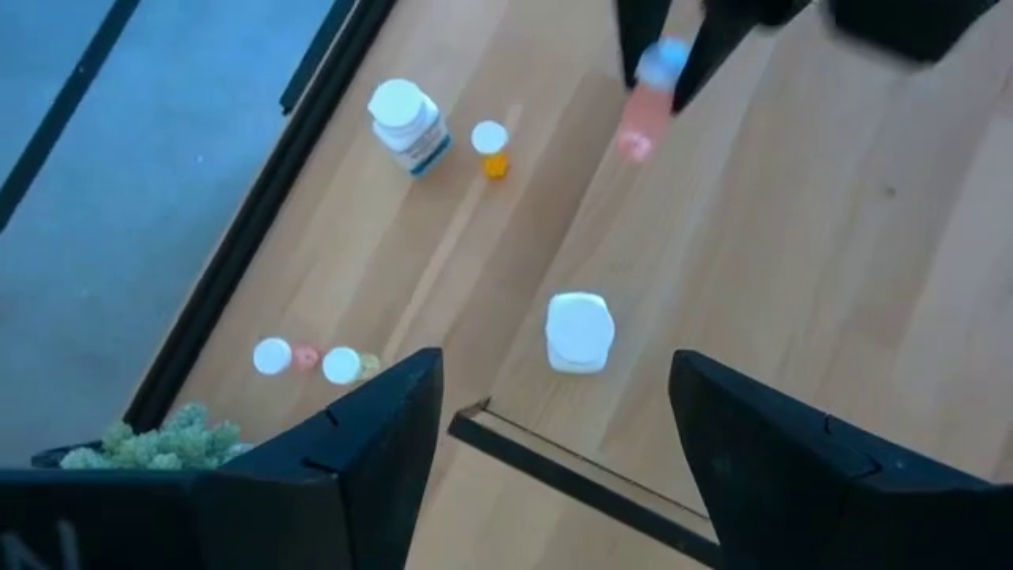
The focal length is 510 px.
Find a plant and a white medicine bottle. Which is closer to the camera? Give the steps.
Plant: pixel (181, 445), depth ≈ 32.5 cm
White medicine bottle: pixel (409, 125), depth ≈ 38.3 cm
Comparison: 32.5 < 38.3
Closer to the camera: plant
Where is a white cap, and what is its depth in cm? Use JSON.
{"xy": [273, 353], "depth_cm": 37.9}
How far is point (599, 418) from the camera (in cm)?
37.3
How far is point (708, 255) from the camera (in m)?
0.39
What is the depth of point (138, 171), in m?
1.40
